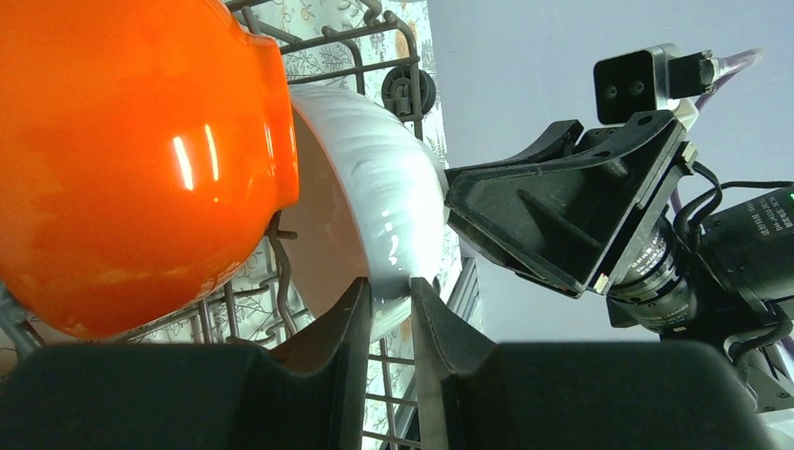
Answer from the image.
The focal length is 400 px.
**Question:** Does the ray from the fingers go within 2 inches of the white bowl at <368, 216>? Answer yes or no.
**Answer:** yes

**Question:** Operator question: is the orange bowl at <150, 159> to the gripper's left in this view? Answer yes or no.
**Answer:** yes

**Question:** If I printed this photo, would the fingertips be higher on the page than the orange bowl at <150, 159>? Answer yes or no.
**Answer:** no

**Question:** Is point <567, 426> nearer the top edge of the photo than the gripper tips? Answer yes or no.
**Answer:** no

